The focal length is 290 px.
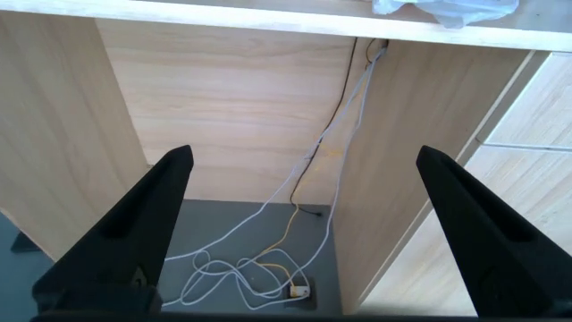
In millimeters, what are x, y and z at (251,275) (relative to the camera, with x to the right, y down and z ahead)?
(-137, 394, 1095)

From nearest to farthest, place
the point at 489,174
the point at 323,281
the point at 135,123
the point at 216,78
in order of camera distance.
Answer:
1. the point at 489,174
2. the point at 216,78
3. the point at 135,123
4. the point at 323,281

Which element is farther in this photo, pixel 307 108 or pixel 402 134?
pixel 307 108

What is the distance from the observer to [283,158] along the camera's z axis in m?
1.106

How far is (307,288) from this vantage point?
106.5cm

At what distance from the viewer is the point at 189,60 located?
0.830 m

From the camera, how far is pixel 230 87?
2.925 feet

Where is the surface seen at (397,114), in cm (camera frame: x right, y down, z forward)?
(24.6, -12.0, 67.6)

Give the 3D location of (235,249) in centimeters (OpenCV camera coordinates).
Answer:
(-20.6, 31.7, 114.9)

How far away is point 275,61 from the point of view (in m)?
0.834

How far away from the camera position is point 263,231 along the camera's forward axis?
3.934ft

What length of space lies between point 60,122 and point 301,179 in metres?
0.786

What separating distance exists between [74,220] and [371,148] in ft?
2.606

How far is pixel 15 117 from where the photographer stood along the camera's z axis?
0.547 meters

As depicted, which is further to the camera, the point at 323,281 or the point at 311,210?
the point at 311,210

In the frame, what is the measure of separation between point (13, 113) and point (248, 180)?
0.750 meters

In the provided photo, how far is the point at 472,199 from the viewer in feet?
0.305

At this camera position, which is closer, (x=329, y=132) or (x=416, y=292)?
(x=416, y=292)

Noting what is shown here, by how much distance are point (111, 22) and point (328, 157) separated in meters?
0.775

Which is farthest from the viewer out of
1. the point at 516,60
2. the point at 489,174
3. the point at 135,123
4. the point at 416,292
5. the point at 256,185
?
the point at 256,185

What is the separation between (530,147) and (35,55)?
867 millimetres

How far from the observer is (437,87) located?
20.55 inches

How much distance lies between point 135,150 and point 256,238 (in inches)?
21.68
